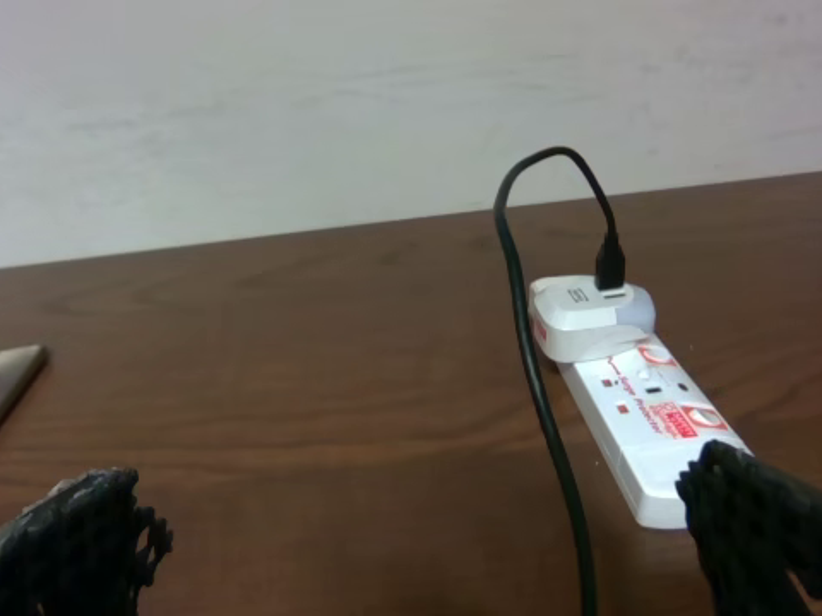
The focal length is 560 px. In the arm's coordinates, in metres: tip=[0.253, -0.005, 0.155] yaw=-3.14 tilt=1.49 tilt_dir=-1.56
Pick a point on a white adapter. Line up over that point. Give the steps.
White adapter: at (588, 315)
Going straight down, the gripper lands: below the image
Gap right in the image ≈ 0.103 m
Gap up in the image ≈ 0.219 m
Image right, in the arm's axes = (cos(yaw), sin(yaw)) = (cos(-3.14), sin(-3.14)) = (-1.000, -0.002)
Image up, in the arm's axes = (-sin(yaw), cos(yaw)) = (0.002, -1.000)
Move = gap right * image right + gap up * image up = 0.103 * (-1.000, -0.002) + 0.219 * (0.002, -1.000) = (-0.103, -0.219) m
Target = tip + move = (0.253, -0.005) + (-0.103, -0.219) = (0.150, -0.224) m
Length of the move = sqrt((-0.103)^2 + (-0.219)^2) = 0.242 m
Lined up already (within 0.02 m)? 0.242 >= 0.02, so no
